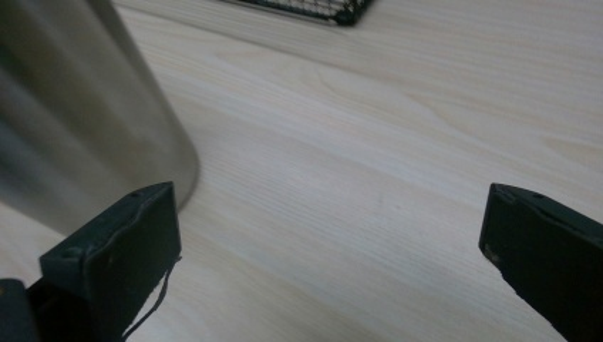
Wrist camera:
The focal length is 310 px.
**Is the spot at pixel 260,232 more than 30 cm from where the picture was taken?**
nope

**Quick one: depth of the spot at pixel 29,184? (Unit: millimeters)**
about 118 mm

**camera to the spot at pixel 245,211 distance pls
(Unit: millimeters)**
about 177 mm

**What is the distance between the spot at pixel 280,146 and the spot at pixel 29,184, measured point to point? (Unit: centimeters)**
about 12.6 cm

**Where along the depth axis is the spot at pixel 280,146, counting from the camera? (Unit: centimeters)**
about 20.2 cm

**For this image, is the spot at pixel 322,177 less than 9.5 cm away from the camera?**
nope

